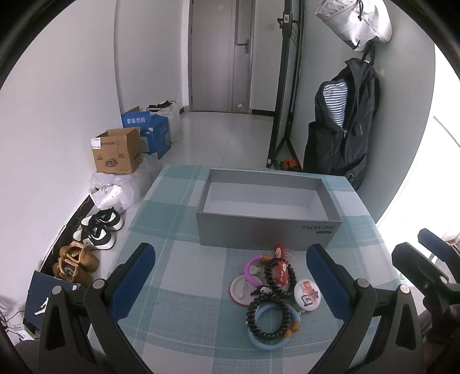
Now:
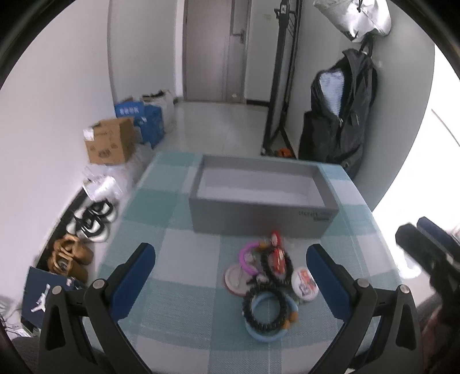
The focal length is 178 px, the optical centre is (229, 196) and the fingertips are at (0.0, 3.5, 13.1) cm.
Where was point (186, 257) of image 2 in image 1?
[192, 269]
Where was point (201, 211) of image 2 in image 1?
[207, 225]
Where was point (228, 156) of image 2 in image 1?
[234, 170]
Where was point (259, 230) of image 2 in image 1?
[263, 243]
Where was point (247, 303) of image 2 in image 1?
[251, 313]
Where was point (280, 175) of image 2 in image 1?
[284, 188]
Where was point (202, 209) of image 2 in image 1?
[209, 223]
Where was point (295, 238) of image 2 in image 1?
[298, 251]
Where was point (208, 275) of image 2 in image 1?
[213, 286]
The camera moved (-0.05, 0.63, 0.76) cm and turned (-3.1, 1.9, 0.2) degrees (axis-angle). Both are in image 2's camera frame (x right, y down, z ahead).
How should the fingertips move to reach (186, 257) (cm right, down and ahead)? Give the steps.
Match in image 1: (192, 269)
Lens distortion: small
Without the rotation = (192, 269) rotated by (3.1, -1.9, -0.2) degrees = (187, 259)
Disparity in y = 259 - 257 = 2 px, too small to triangulate
Depth by eye ≈ 19.9 cm
Right of the camera ≈ -5.2 cm
Down from the camera ≈ 7.3 cm
Offset = (right, down, depth) - fingertips = (-5.2, 7.3, 19.9) - (0.0, 3.5, 13.1) = (-5.2, 3.8, 6.8) cm
Is that point where the fingertips would close? no
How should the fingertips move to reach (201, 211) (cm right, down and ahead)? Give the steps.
Match in image 1: (207, 225)
Lens distortion: small
Without the rotation = (207, 225) rotated by (3.1, -1.9, -0.2) degrees = (201, 215)
Disparity in y = 215 - 211 = 4 px, too small to triangulate
Depth by eye ≈ 19.8 cm
Right of the camera = (x - centre x) * depth / focal length = (201 - 229) * 19.8 / 178 = -3.1 cm
Down from the camera = (y - centre y) * depth / focal length = (211 - 196) * 19.8 / 178 = 1.7 cm
Offset = (right, down, depth) - fingertips = (-3.1, 1.7, 19.8) - (0.0, 3.5, 13.1) = (-3.1, -1.8, 6.7) cm
Is that point where the fingertips would close? no
